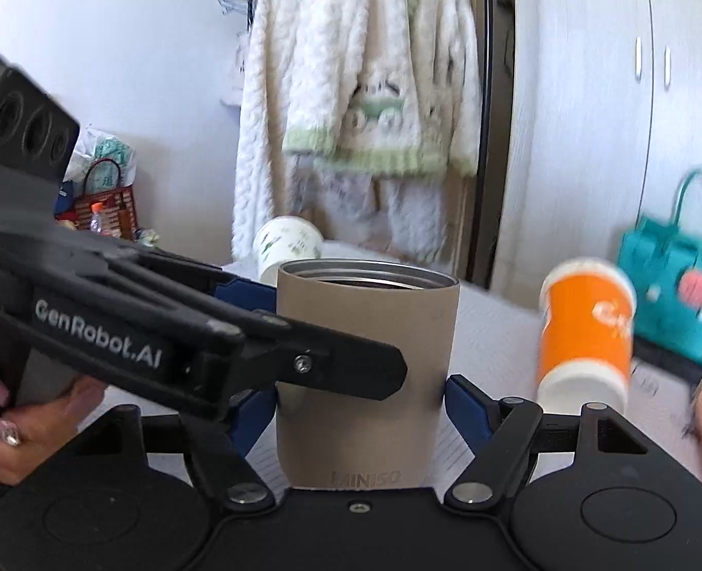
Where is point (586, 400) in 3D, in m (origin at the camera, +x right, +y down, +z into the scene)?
(0.137, 0.066, 0.184)

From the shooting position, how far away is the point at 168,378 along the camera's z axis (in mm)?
68

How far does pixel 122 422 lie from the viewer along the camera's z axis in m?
0.075

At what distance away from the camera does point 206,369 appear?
0.069m

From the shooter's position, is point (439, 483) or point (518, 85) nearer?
point (439, 483)

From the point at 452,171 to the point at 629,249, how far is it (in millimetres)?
571

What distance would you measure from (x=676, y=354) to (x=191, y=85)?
5.362 feet

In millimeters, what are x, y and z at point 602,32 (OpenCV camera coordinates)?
(569, -588, 582)

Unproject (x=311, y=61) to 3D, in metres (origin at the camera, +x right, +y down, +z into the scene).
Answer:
(-0.075, -0.421, 0.626)

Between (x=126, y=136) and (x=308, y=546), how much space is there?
1416 millimetres

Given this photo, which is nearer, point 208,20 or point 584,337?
point 584,337

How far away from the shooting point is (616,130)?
657 mm

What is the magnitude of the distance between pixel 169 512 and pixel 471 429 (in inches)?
3.59

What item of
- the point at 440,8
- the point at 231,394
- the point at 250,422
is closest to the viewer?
the point at 231,394

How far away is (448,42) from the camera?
2.463ft

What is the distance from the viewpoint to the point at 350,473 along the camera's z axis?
11.4 cm

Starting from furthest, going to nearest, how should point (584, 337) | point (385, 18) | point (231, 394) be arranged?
point (385, 18) > point (584, 337) > point (231, 394)

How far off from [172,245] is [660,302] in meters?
1.519

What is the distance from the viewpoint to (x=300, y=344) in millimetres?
93

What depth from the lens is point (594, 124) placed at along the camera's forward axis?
0.688 metres

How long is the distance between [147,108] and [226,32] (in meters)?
0.413

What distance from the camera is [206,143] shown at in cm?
130.2

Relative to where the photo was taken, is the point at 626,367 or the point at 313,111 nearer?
the point at 626,367
